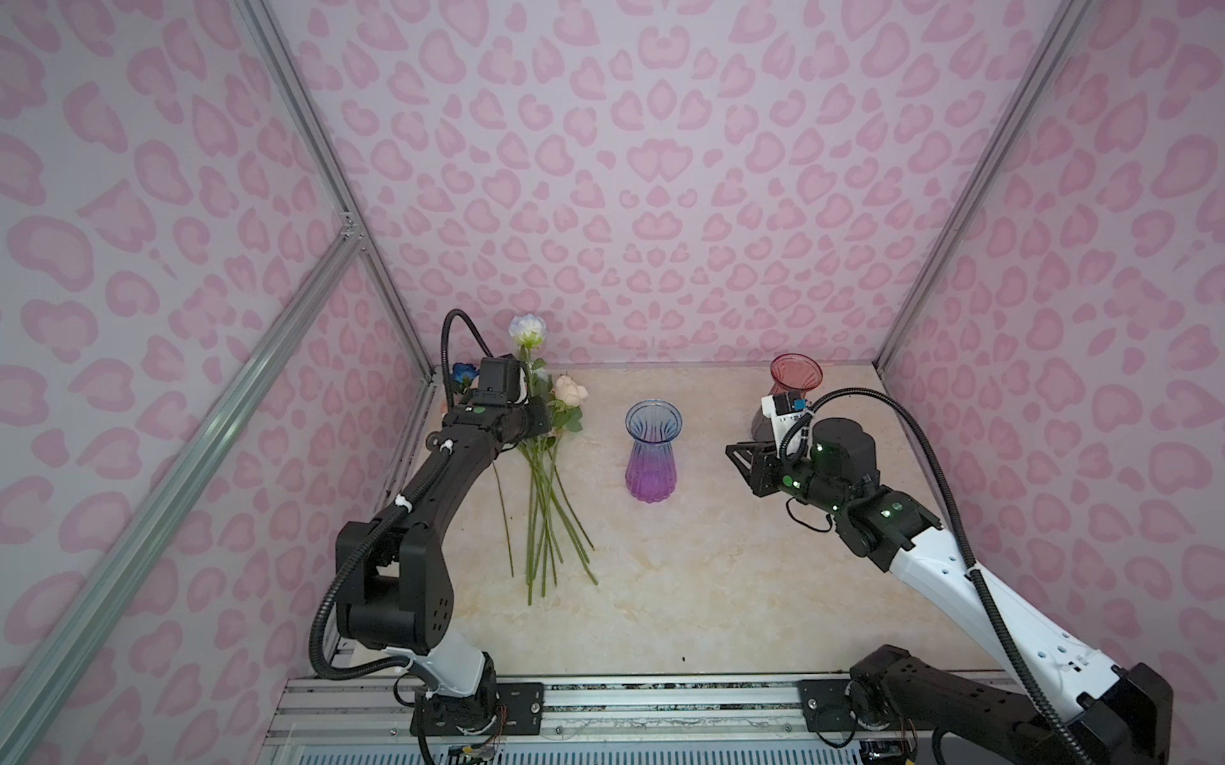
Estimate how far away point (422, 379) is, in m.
1.267
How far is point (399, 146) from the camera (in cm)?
86.1
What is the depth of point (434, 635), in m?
0.475
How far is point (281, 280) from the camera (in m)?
0.776
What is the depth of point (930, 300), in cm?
106.9
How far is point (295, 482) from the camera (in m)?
0.816
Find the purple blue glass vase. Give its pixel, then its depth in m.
(653, 426), 0.895 m
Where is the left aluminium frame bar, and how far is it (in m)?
(217, 407), 0.642 m
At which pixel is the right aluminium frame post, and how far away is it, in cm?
(972, 215), 92.4 cm
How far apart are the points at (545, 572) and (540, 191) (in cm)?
72.9
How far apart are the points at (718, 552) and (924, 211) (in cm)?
79.0
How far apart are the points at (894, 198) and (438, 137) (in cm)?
86.9
